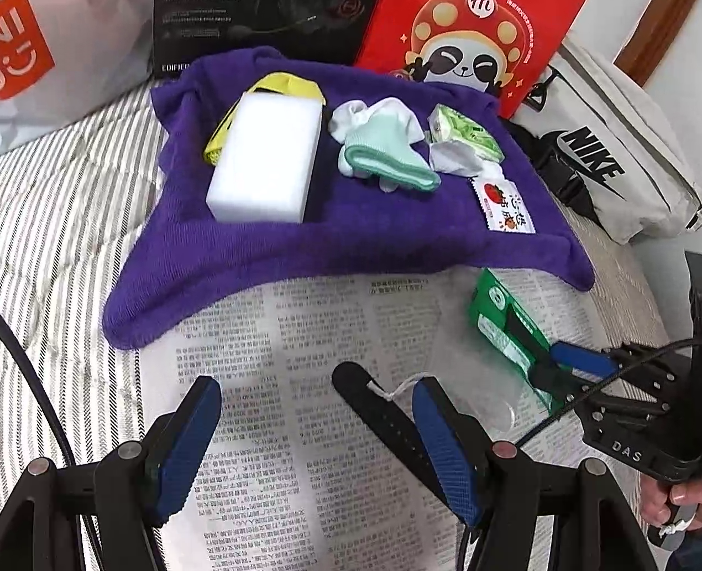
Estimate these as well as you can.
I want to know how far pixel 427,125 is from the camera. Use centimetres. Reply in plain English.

The distance between the lens and pixel 427,125 is 32.6 centimetres.

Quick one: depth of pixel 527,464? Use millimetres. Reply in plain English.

Along the camera's viewing axis, pixel 527,464 is 68 millimetres out.

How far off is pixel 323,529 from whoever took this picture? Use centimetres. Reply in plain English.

The z-distance from the camera to pixel 323,529 is 13.6 centimetres.

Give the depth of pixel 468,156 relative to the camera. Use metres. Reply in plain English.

The estimated depth of pixel 468,156 from the camera is 0.276 metres.

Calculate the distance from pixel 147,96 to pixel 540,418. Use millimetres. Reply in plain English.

The Euclidean distance from pixel 147,96 to pixel 540,418 measures 435 millimetres.

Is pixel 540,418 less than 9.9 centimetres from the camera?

No

